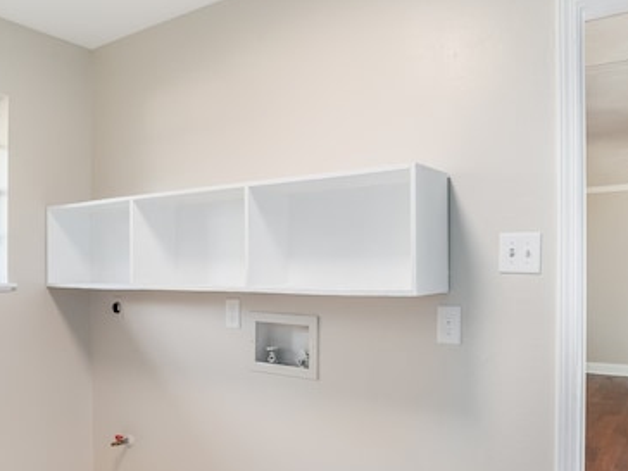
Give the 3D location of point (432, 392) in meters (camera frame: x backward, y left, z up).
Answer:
(-1.89, -0.41, -0.54)

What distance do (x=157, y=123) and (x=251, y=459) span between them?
1626 mm

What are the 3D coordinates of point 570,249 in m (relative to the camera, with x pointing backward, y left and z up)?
(-1.65, -0.76, -0.04)

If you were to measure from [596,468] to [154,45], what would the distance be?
3.81 m

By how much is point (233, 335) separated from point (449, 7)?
153 centimetres

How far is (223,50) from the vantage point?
8.29ft

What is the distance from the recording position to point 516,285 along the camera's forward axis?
5.74 feet

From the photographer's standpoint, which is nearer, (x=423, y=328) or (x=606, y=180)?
(x=423, y=328)

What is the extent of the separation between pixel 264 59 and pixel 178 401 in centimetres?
158

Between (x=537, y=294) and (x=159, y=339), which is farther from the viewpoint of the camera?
(x=159, y=339)

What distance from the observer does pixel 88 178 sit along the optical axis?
304cm

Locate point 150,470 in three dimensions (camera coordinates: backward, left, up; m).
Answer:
(-2.67, 0.79, -1.14)

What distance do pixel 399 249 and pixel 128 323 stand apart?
1547 millimetres

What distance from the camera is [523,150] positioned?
1.76 metres

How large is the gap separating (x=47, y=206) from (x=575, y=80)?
2.42 metres

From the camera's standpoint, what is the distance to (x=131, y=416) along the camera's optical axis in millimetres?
2769

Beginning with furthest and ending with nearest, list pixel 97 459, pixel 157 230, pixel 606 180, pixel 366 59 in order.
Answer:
pixel 606 180
pixel 97 459
pixel 157 230
pixel 366 59

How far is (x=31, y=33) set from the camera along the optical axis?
2.82m

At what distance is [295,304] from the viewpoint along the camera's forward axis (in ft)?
7.30

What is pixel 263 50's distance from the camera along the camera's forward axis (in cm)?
239

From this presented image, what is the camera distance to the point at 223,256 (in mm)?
2419

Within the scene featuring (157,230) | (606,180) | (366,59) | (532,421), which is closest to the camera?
(532,421)
